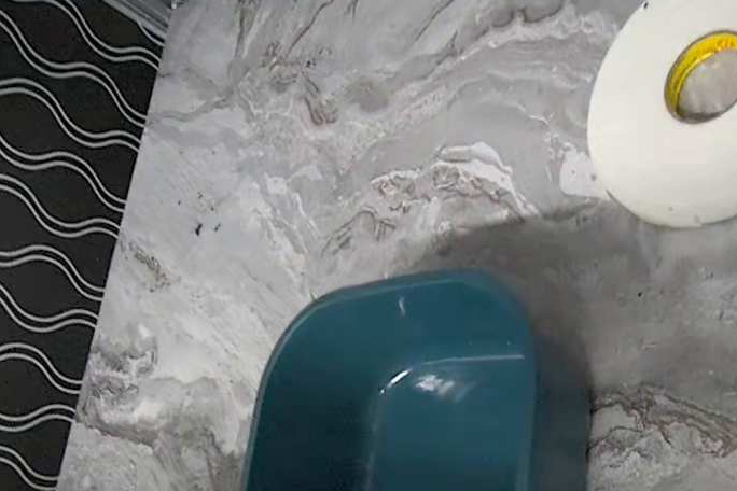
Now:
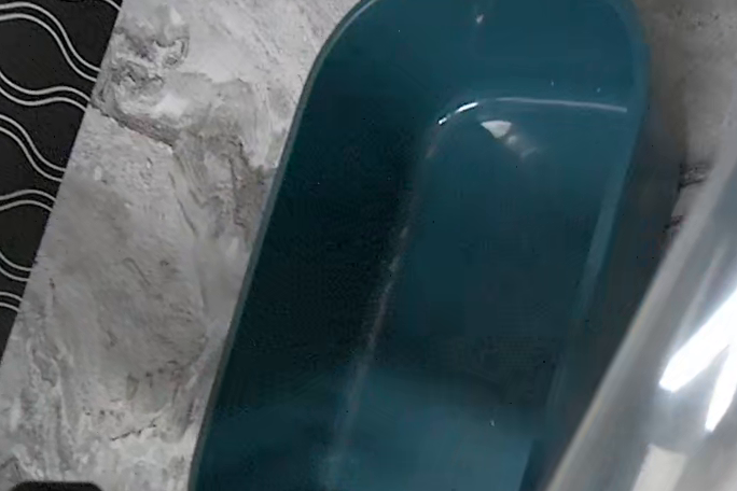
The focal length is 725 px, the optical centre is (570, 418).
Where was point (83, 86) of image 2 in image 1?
[68, 401]
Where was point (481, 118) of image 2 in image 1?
[415, 381]
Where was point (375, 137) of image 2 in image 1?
[325, 420]
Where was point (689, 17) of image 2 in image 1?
[572, 268]
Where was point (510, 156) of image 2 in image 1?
[444, 404]
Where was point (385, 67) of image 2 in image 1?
[324, 363]
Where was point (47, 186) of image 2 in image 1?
out of view
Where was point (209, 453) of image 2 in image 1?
out of view
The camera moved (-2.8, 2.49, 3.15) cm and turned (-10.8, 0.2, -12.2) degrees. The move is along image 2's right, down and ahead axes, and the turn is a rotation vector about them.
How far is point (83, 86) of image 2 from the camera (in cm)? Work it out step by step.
Match in image 1: (68, 401)
Lens distortion: small, but non-square pixels can throw off triangulation
Estimated depth ≈ 58.9 cm
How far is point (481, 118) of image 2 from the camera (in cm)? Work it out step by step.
Match in image 1: (415, 381)
Lens distortion: small, but non-square pixels can throw off triangulation
Estimated depth ≈ 33.8 cm
